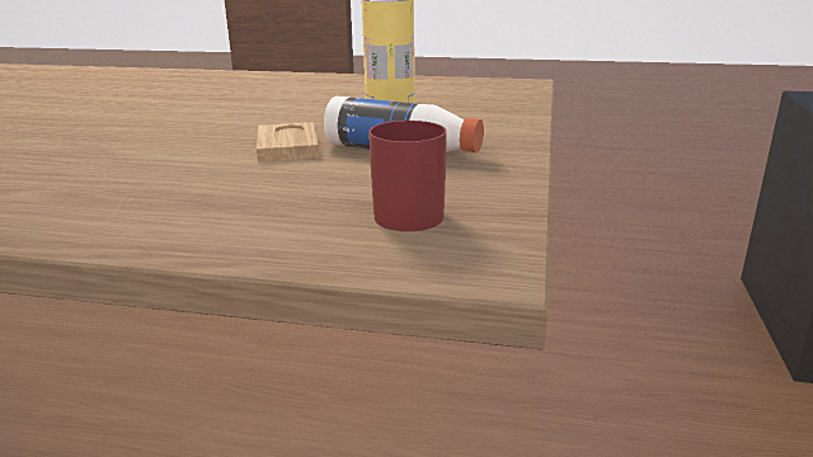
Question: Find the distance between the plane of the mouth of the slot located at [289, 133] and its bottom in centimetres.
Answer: 0.3 cm.

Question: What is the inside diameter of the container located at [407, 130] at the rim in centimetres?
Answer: 5.2 cm.

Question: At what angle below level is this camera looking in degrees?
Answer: 25 degrees.

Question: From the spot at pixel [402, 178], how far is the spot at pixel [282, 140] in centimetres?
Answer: 22.9 cm.

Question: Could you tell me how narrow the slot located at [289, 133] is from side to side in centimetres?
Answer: 2.8 cm.

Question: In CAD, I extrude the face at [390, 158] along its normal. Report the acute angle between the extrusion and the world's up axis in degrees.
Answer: 90 degrees.

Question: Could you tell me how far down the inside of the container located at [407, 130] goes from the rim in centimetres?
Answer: 5.9 cm.

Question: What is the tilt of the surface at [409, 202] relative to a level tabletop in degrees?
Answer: 88 degrees.

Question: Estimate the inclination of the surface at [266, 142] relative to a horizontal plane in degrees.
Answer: 1 degree.

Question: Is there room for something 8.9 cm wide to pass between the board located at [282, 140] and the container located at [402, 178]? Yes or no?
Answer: Yes.

